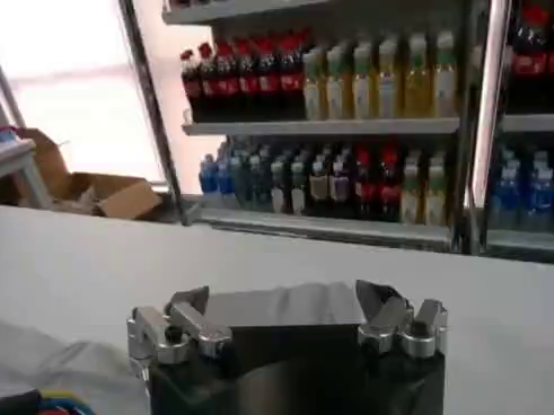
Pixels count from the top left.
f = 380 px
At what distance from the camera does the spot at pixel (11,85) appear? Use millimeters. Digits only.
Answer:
2499
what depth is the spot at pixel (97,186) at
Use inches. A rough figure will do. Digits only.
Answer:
96
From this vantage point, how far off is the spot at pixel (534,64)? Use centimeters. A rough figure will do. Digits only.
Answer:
88
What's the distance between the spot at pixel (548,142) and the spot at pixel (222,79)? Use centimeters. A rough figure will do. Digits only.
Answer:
101
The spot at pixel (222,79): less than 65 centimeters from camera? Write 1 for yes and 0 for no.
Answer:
0
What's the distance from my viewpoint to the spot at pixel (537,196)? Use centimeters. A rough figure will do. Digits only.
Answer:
98
